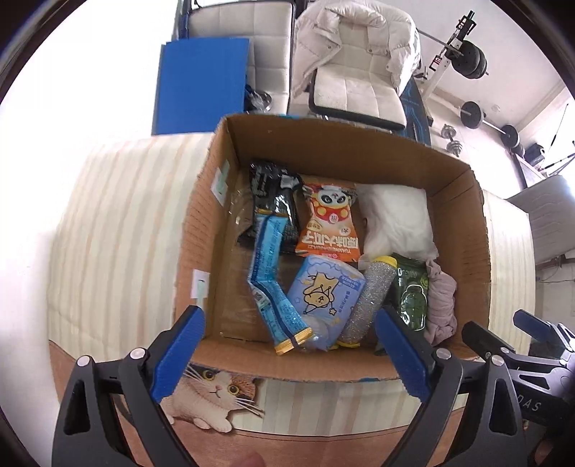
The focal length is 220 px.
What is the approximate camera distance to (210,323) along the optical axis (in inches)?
10.48

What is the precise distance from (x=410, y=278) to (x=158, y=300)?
35.0cm

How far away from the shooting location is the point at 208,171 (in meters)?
0.238

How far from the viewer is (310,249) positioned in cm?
26.2

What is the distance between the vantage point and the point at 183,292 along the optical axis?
7.88 inches

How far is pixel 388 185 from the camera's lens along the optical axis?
0.928 feet

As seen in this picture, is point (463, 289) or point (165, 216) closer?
point (463, 289)

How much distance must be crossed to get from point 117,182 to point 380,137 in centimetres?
46.5

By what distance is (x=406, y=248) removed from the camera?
0.807 feet

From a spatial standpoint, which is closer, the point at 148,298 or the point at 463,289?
the point at 463,289

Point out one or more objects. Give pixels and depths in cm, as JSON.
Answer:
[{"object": "long blue sachet", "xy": [267, 287], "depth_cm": 24.2}]

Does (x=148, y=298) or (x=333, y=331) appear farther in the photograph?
(x=148, y=298)

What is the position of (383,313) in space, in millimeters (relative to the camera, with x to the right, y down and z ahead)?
(50, 37, 104)

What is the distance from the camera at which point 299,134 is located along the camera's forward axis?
0.858ft

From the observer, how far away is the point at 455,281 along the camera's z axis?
222 millimetres

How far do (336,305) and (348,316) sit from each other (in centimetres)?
1.9

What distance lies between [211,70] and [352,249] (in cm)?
77.1

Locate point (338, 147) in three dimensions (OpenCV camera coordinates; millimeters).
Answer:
(67, -131, 273)
